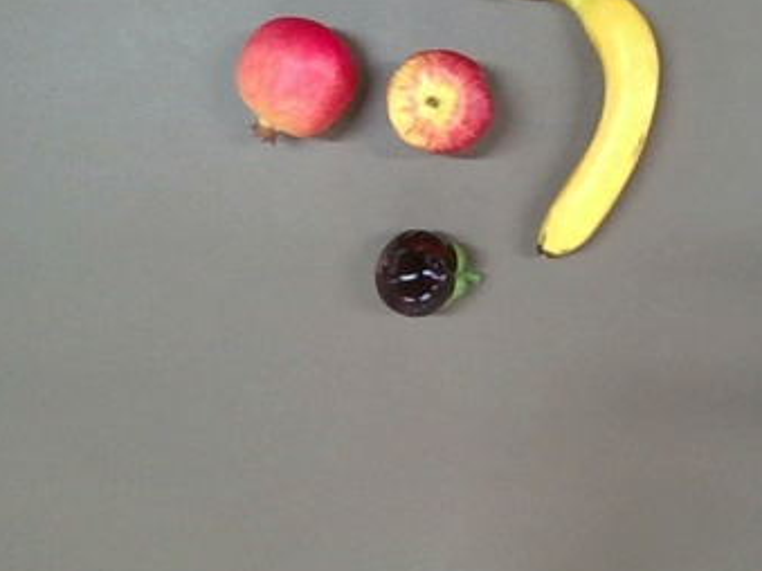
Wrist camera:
Operator: How wide must the gripper open to fit around the apple located at 437,97?
A) 98 mm B) 35 mm C) 69 mm D) 49 mm
Robot: C
Operator: How far does the banana located at 621,37 lie from the point of view of this shot?
A) 367 mm B) 579 mm
Robot: B
